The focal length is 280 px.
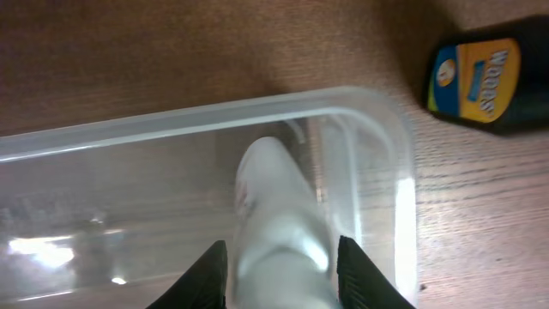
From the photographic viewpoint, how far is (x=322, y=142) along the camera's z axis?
0.18m

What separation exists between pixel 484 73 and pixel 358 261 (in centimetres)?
10.8

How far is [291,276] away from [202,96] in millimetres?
124

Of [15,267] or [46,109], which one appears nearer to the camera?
[46,109]

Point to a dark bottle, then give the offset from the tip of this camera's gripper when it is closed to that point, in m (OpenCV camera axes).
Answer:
(480, 81), offset (0.095, -0.067, 0.031)

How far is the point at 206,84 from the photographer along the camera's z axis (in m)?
0.17

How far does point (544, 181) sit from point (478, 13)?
0.13 meters

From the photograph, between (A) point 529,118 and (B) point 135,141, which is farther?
(B) point 135,141

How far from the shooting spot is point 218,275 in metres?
0.07

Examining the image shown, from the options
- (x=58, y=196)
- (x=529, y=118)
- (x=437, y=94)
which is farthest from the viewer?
(x=58, y=196)

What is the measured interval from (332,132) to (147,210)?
0.13m

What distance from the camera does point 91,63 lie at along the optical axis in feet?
0.52

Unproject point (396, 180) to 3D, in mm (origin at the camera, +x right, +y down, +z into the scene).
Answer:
(85, 19, 190)

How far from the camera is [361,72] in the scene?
16.9cm

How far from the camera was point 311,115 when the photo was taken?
0.571 feet

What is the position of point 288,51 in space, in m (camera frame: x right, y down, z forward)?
(0.010, -0.060, 0.163)

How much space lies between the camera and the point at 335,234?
19.9 cm

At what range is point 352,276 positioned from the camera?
0.07 m

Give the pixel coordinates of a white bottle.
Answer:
(270,197)
